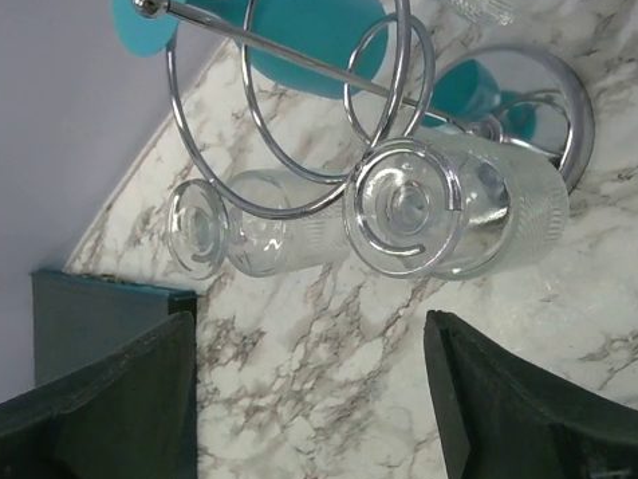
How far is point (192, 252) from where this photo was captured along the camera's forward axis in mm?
301

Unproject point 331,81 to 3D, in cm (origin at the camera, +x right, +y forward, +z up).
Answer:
(0.9, 37.3, 11.1)

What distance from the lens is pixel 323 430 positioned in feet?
1.812

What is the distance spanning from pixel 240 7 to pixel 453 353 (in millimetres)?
274

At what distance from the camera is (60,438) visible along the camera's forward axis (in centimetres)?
7.3

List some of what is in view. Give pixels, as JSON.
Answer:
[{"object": "teal glass", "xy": [303, 16]}, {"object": "ribbed clear glass", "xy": [463, 203]}]

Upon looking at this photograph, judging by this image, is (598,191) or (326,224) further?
(598,191)

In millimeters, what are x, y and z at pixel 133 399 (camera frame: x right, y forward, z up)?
(-35, 99, -30)

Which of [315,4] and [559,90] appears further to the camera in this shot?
[559,90]

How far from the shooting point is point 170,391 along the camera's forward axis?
0.121 metres

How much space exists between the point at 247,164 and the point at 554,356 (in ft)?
1.297

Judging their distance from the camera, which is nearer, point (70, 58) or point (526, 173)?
point (526, 173)

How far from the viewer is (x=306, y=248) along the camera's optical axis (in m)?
0.322

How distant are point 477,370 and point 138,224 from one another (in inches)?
30.01

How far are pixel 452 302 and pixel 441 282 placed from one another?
20 mm

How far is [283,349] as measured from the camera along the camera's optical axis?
1.940ft

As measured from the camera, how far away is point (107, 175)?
0.812 meters

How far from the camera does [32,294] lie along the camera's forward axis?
0.955 metres
